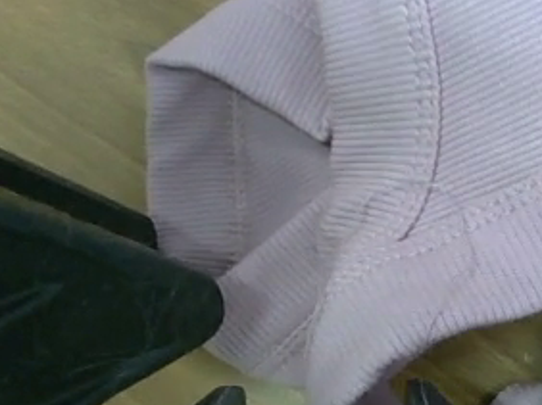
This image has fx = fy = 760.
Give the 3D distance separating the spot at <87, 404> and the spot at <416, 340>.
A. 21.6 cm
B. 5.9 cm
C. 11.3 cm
B

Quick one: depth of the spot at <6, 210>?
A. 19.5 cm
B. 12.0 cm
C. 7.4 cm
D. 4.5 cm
B

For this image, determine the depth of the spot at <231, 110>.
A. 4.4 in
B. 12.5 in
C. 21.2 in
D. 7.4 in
D

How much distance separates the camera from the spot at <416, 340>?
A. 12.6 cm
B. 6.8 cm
A

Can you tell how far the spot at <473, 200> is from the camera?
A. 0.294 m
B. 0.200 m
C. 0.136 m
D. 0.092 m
C

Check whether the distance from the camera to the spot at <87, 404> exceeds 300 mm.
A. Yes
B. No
B

